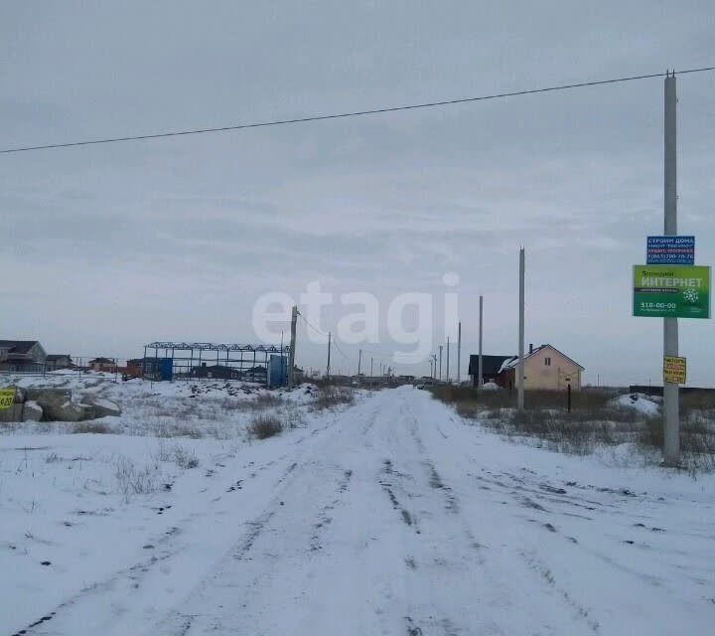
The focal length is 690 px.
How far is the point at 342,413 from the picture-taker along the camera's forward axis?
34.7 meters

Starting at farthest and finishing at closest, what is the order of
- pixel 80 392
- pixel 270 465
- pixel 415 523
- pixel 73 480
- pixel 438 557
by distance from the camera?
pixel 80 392 > pixel 270 465 > pixel 73 480 > pixel 415 523 > pixel 438 557

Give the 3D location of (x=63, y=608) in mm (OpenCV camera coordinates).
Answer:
(-2210, 2180, 5176)

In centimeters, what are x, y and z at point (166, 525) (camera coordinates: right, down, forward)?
(-224, 243, 809)

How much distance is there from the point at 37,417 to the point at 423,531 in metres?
19.2

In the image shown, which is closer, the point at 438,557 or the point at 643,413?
the point at 438,557

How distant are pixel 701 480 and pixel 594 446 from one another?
228 inches

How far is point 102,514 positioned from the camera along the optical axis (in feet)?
27.7

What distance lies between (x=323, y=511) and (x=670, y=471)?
725cm

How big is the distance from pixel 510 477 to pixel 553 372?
6089 cm

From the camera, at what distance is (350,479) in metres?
12.0

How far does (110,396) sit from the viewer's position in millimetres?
45094

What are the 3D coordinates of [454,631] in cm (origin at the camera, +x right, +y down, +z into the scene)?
(69, 222, 488)

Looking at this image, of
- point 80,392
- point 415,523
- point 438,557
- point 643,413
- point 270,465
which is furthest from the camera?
point 80,392

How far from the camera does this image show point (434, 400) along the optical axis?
5591 centimetres

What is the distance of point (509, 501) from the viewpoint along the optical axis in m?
10.2

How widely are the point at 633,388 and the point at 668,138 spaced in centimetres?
5863

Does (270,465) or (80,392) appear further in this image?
(80,392)

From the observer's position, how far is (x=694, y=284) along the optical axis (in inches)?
540

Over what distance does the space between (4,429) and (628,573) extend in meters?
18.4

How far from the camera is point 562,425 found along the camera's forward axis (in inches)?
931

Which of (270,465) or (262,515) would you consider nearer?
(262,515)

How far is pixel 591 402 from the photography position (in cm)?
3862
